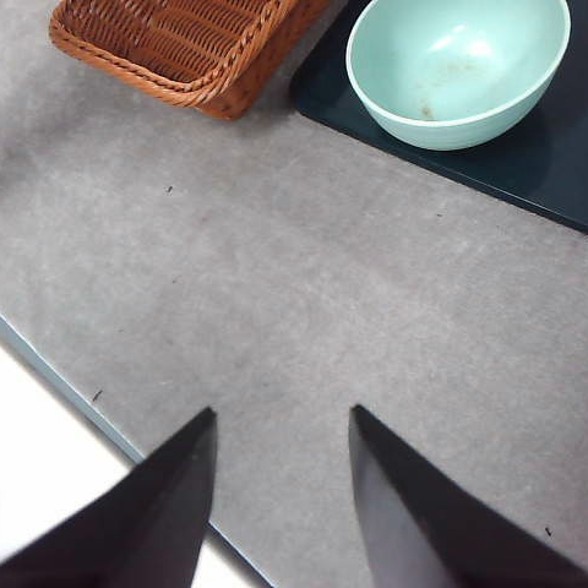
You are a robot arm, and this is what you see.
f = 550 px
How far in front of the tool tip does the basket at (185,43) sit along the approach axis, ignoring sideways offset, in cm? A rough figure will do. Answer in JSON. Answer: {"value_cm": 40}
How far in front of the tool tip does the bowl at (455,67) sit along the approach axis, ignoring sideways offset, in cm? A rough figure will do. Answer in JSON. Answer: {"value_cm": 29}
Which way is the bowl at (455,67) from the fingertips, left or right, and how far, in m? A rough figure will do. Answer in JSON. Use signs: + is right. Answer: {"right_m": 0.12}
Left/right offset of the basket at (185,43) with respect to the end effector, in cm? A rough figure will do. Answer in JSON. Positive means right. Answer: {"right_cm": -8}
